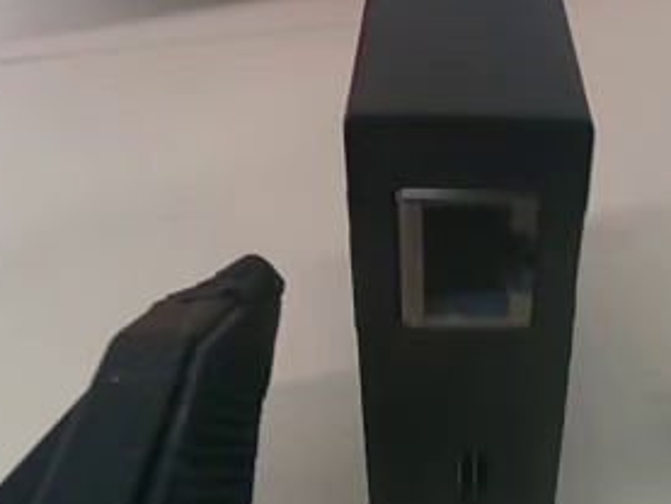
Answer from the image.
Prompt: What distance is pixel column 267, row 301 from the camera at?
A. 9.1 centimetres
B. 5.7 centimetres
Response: A

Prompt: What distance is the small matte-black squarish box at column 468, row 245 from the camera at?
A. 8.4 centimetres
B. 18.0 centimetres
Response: A

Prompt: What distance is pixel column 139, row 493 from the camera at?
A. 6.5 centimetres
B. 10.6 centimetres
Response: A

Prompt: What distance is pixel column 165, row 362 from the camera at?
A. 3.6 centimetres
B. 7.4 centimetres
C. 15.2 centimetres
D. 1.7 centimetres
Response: B

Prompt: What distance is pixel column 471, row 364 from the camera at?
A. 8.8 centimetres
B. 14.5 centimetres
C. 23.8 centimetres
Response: A

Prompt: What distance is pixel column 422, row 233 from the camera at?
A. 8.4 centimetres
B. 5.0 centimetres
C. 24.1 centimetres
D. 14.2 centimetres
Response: A

